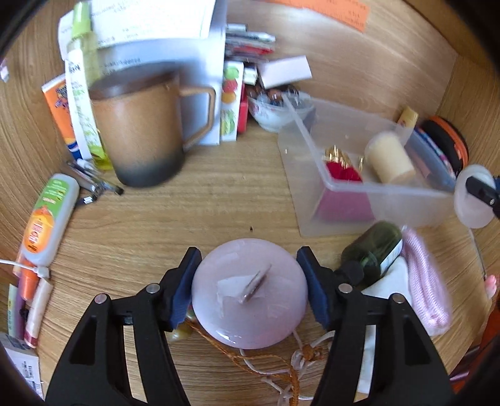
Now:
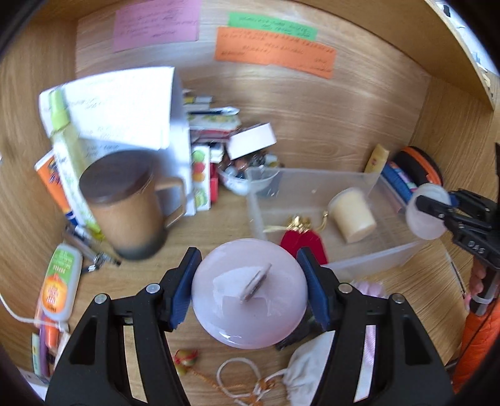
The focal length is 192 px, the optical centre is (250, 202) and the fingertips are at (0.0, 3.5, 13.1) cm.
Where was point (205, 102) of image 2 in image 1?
[240, 29]
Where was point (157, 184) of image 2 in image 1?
[183, 87]
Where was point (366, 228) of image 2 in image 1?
[405, 173]
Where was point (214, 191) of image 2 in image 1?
[243, 120]
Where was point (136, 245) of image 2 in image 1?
[147, 164]
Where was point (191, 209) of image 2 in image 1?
[216, 136]
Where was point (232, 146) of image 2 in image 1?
[266, 75]
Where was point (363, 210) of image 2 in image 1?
[402, 154]
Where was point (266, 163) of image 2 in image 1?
[300, 98]
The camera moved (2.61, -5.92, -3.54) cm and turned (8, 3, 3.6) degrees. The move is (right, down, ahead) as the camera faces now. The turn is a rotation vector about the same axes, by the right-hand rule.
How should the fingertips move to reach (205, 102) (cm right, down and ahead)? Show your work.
Same point in image 1: (240, 29)
Lens distortion: too large to triangulate
Estimated depth ≈ 24.3 cm
Right of the camera ≈ -6.4 cm
Down from the camera ≈ -14.3 cm
Offset = (right, down, depth) - fingertips = (-6.4, -14.3, 24.3) - (0.0, 3.5, 13.1) = (-6.4, -17.8, 11.2) cm
Between the fingers? no
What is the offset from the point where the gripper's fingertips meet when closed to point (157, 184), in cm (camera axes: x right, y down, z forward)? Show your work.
Same point in image 1: (183, 87)
Lens distortion: too large to triangulate
Estimated depth ≈ 19.3 cm
Right of the camera ≈ -10.2 cm
Down from the camera ≈ -2.0 cm
Offset = (right, down, depth) - fingertips = (-10.2, -2.0, 19.3) - (0.0, 3.5, 13.1) = (-10.2, -5.5, 6.2) cm
Between the fingers? no
